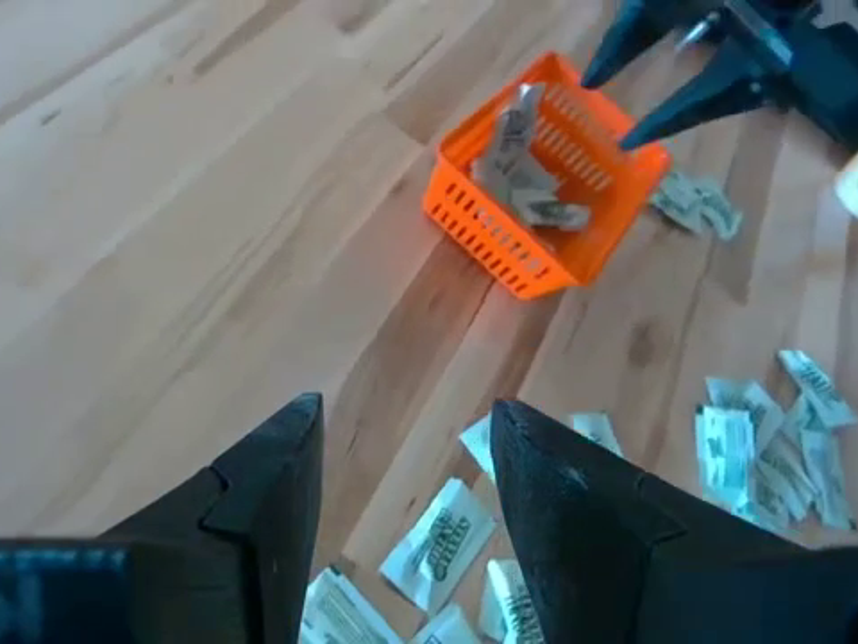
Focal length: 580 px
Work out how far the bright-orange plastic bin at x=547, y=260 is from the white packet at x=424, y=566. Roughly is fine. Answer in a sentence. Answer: Measured in 3D, the distance from the bright-orange plastic bin at x=547, y=260 to the white packet at x=424, y=566 is 173 mm.
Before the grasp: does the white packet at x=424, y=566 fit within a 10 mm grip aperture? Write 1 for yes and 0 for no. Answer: 0
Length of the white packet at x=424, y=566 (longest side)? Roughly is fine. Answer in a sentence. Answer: Along its longest axis, the white packet at x=424, y=566 measures 60 mm.
